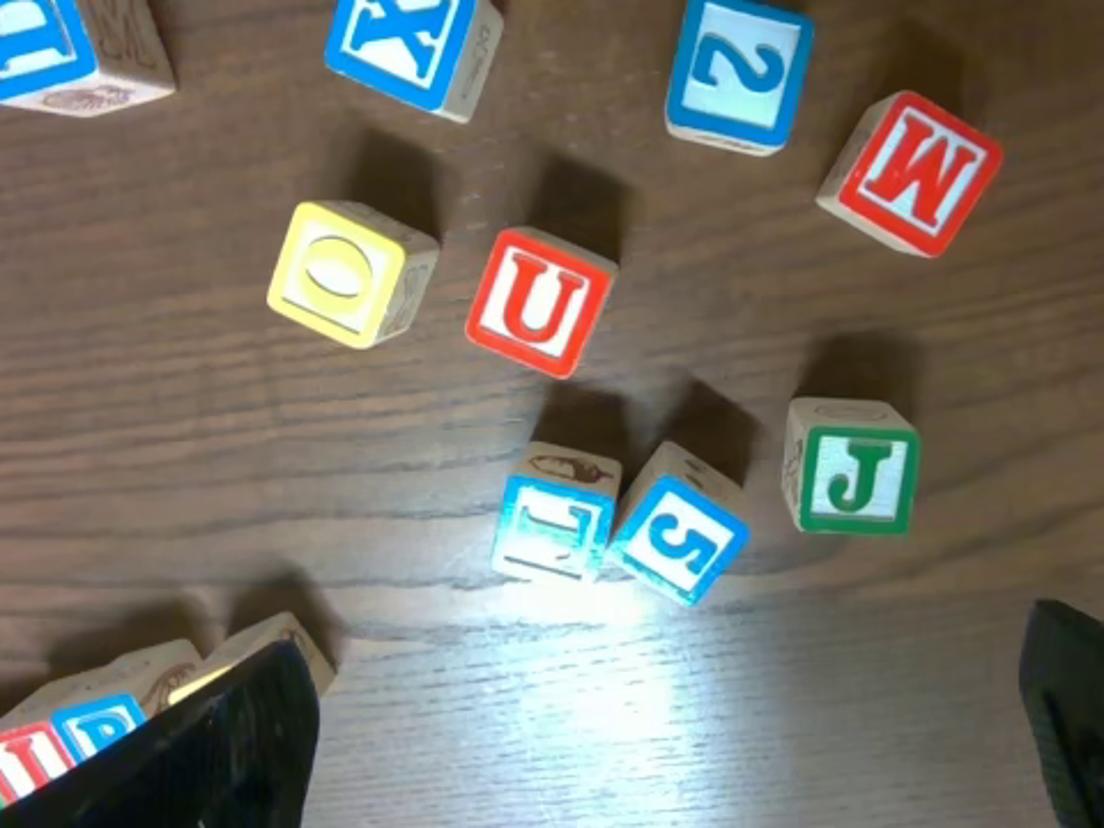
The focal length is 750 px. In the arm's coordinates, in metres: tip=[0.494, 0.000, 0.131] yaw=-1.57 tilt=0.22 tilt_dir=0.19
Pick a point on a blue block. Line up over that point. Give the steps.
Blue block: pixel (679, 539)
Where the gripper would land: (664, 429)
Gap right in the image ≈ 0.005 m
Gap up in the image ≈ -0.024 m
Image right, in the arm's axes = (cos(yaw), sin(yaw)) = (cos(-1.57), sin(-1.57)) = (0.001, -1.000)
Image up, in the arm's axes = (-sin(yaw), cos(yaw)) = (1.000, 0.001)
Move = gap right * image right + gap up * image up = 0.005 * (0.001, -1.000) + (-0.024) * (1.000, 0.001) = (-0.024, -0.005) m
New position = tip + move = (0.494, 0.000) + (-0.024, -0.005) = (0.470, -0.005) m
Distance to move = sqrt((-0.024)^2 + (-0.005)^2) = 0.025 m
Lined up before the move (within 0.02 m)? 0.025 >= 0.02, so no
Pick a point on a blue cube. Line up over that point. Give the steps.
Blue cube: pixel (417, 54)
Where the gripper would land: (664, 429)
Gap right in the image ≈ -0.059 m
Gap up in the image ≈ 0.098 m
Image right, in the arm's axes = (cos(yaw), sin(yaw)) = (cos(-1.57), sin(-1.57)) = (0.001, -1.000)
Image up, in the arm's axes = (-sin(yaw), cos(yaw)) = (1.000, 0.001)
Move = gap right * image right + gap up * image up = -0.059 * (0.001, -1.000) + 0.098 * (1.000, 0.001) = (0.098, 0.059) m
New position = tip + move = (0.494, 0.000) + (0.098, 0.059) = (0.592, 0.059) m
Distance to move = sqrt(0.098^2 + 0.059^2) = 0.114 m
Lined up before the move (within 0.02 m)? 0.114 >= 0.02, so no
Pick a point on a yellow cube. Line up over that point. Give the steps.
Yellow cube: pixel (357, 263)
Where the gripper would land: (664, 429)
Gap right in the image ≈ -0.077 m
Gap up in the image ≈ 0.049 m
Image right, in the arm's axes = (cos(yaw), sin(yaw)) = (cos(-1.57), sin(-1.57)) = (0.001, -1.000)
Image up, in the arm's axes = (-sin(yaw), cos(yaw)) = (1.000, 0.001)
Move = gap right * image right + gap up * image up = -0.077 * (0.001, -1.000) + 0.049 * (1.000, 0.001) = (0.049, 0.077) m
New position = tip + move = (0.494, 0.000) + (0.049, 0.077) = (0.543, 0.077) m
Distance to move = sqrt(0.049^2 + 0.077^2) = 0.091 m
Lined up before the move (within 0.02 m)? 0.091 >= 0.02, so no
